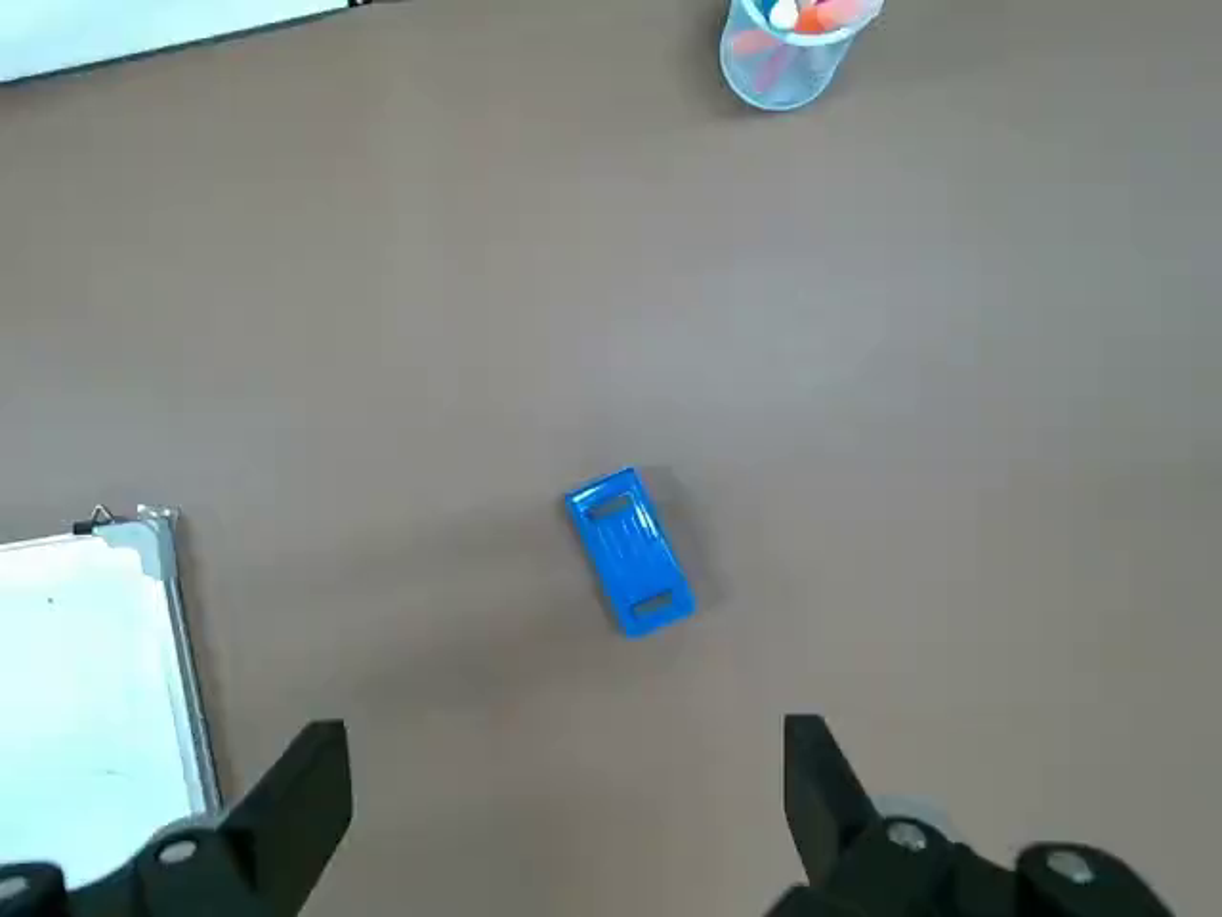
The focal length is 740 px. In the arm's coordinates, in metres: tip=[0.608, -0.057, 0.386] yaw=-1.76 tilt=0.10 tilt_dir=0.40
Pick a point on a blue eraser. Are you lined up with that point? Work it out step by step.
Blue eraser: at (613, 514)
Spot straight below the gripper: (632, 527)
Offset right in the picture ≈ -0.012 m
Offset up in the picture ≈ 0.008 m
Picture right, in the arm's axes = (cos(yaw), sin(yaw)) = (cos(-1.76), sin(-1.76)) = (-0.188, -0.982)
Picture up, in the arm's axes = (-sin(yaw), cos(yaw)) = (0.982, -0.188)
Move = offset right × picture right + offset up × picture up = -0.012 × (-0.188, -0.982) + 0.008 × (0.982, -0.188) = (0.010, 0.010) m
New position = tip + move = (0.608, -0.057) + (0.010, 0.010) = (0.618, -0.047) m
Length of the move = √(0.010² + 0.010²) = 0.014 m
Lined up (within 0.02 m)? 0.014 < 0.02, so yes
